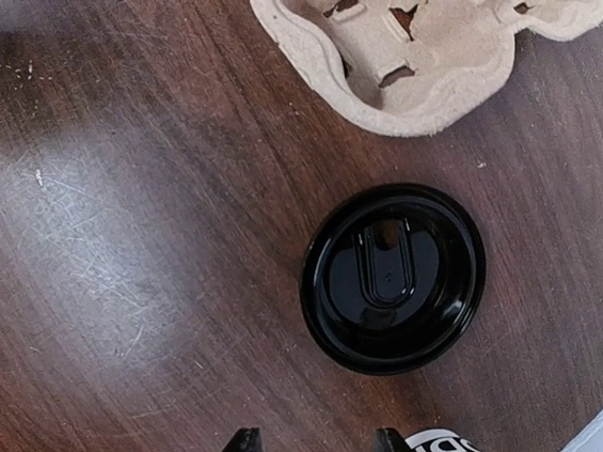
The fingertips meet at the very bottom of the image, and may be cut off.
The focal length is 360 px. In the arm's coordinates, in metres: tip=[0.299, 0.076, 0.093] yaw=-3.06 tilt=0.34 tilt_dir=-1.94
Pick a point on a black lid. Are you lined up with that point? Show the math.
Black lid: pixel (394, 271)
Spot straight below the gripper: (288, 346)
Gap right in the picture ≈ 0.051 m
Gap up in the picture ≈ 0.037 m
Picture right, in the arm's axes = (cos(yaw), sin(yaw)) = (cos(-3.06), sin(-3.06)) = (-0.997, -0.082)
Picture up, in the arm's axes = (-sin(yaw), cos(yaw)) = (0.082, -0.997)
Move = gap right × picture right + gap up × picture up = 0.051 × (-0.997, -0.082) + 0.037 × (0.082, -0.997) = (-0.048, -0.041) m
Goal = tip + move = (0.299, 0.076) + (-0.048, -0.041) = (0.251, 0.035) m
Distance to move = √((-0.048)² + (-0.041)²) = 0.063 m
Lined up (within 0.02 m)? 0.063 ≥ 0.02, so no
